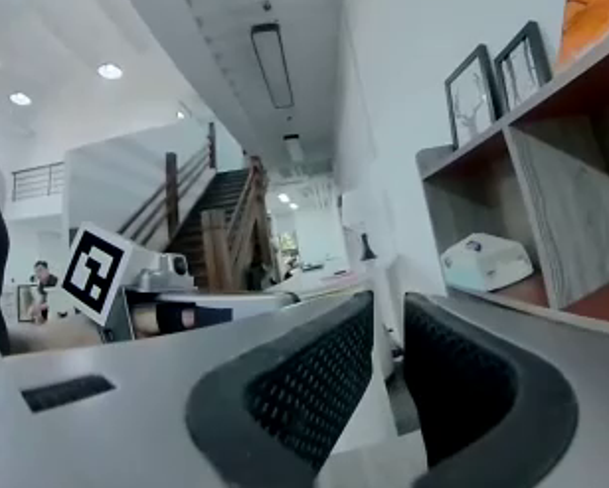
Operator: Tell me how far into the scene point x=279, y=366 sits, measured from the camera.
A. 8.1 cm
B. 17.3 cm
C. 37.4 cm
D. 3.7 cm
Robot: A
Operator: From the viewpoint of this shot, is point x=475, y=157 under 25 cm away?
A. Yes
B. No
Robot: B
Operator: What is the distance between the camera and point x=469, y=202?
A. 37.1 cm
B. 54.2 cm
Robot: B
Operator: What's the camera's distance to point x=554, y=247?
A. 15.2 cm
B. 24.0 cm
Robot: B
Operator: Quick one: depth of point x=564, y=313?
A. 34.2 cm
B. 51.0 cm
C. 22.9 cm
Robot: C
Operator: Is it the case that point x=321, y=421 is closer to the camera than point x=396, y=178?
A. No
B. Yes
Robot: B
Operator: Can you estimate how far point x=279, y=366 is from point x=564, y=313?
A. 29.5 cm
B. 64.8 cm
C. 13.4 cm
Robot: A
